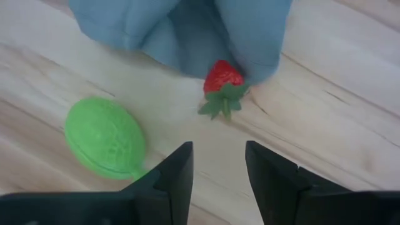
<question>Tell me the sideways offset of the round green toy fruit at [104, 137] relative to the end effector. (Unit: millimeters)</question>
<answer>76 mm left</answer>
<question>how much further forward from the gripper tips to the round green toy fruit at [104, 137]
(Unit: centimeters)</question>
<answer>2.7 cm</answer>
